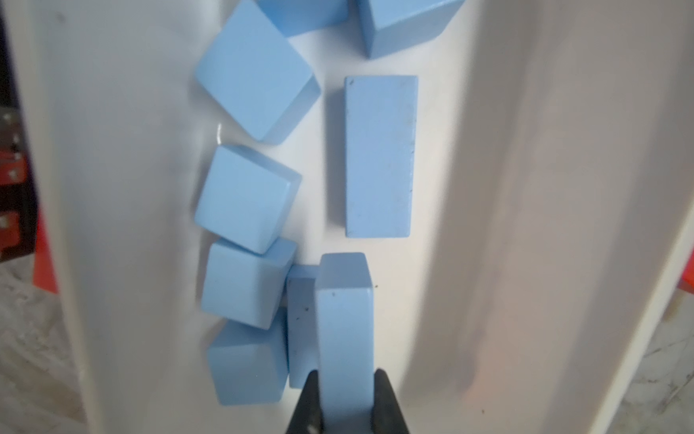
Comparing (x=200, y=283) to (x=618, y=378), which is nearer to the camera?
(x=618, y=378)

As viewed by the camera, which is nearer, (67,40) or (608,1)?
(67,40)

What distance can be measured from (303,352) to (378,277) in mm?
50

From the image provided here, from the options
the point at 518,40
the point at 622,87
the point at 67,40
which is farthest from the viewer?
the point at 518,40

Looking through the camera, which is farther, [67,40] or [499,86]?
[499,86]

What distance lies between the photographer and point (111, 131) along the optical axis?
75mm

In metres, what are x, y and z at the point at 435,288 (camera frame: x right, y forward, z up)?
(0.046, 0.138, -0.035)

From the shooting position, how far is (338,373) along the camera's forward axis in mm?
66

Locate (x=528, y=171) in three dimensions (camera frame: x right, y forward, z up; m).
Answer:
(0.079, 0.117, 0.018)

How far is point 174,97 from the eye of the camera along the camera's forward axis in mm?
97

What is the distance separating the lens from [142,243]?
0.089m

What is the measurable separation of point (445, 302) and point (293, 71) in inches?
4.79

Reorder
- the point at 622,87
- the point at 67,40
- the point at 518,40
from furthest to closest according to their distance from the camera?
the point at 518,40, the point at 622,87, the point at 67,40

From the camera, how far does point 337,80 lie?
0.118 metres

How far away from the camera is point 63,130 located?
0.065 meters

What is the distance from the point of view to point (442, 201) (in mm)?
129

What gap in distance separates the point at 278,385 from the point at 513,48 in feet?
0.558

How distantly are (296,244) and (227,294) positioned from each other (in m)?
0.037

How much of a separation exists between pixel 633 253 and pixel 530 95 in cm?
6.9

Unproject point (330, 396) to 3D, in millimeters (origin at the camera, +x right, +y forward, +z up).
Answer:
(-4, 67, -43)

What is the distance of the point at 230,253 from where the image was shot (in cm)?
10.5

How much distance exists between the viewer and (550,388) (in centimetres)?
9.5

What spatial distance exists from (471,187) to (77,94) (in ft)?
0.455
